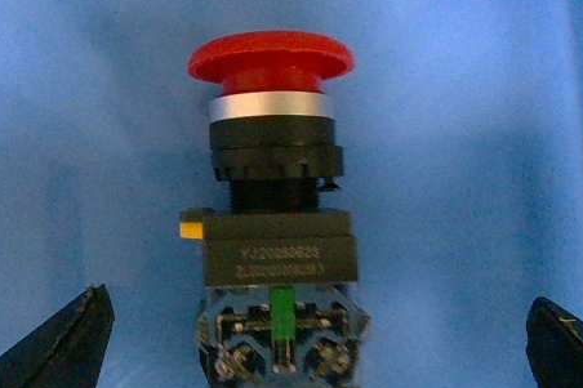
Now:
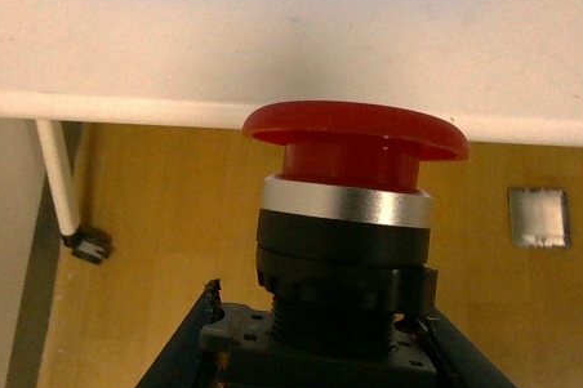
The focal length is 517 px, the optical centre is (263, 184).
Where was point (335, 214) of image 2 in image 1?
moved
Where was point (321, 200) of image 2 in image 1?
moved
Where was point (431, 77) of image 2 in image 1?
out of view
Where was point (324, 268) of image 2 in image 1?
moved
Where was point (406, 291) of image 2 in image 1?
on the gripper
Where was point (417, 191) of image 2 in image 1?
on the gripper
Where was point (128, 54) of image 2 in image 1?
out of view
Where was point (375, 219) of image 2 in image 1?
moved
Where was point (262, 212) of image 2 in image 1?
on the gripper
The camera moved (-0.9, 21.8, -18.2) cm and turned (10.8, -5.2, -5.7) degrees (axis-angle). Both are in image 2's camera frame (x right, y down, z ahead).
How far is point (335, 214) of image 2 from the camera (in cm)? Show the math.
In image 1: it moved, so can't triangulate
Estimated depth ≈ 7.6 cm
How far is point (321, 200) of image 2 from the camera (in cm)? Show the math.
In image 1: it moved, so can't triangulate
Estimated depth ≈ 7.7 cm
